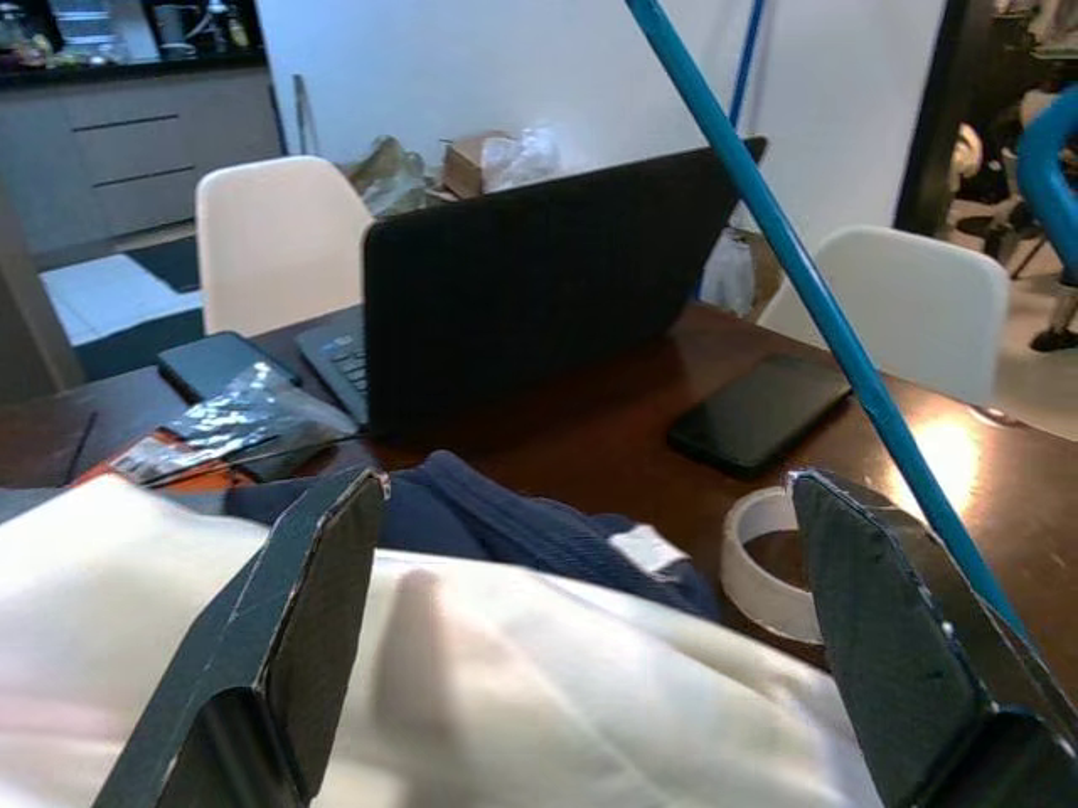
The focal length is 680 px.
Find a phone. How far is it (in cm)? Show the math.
Pixel: (199, 369)
Endpoints: (162, 374), (270, 356)
Size in pixels = √((270 - 162)² + (374 - 356)²) = 109 px
Actual size ≈ 8.6 cm
Distance = focal length · actual size / size in pixels = 680 · 8.6 / 109 = 53.7 cm
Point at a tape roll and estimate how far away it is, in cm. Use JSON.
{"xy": [780, 606], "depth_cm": 30.9}
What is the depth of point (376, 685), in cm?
10.8
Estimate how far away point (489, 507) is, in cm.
18.7
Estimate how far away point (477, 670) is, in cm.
10.7
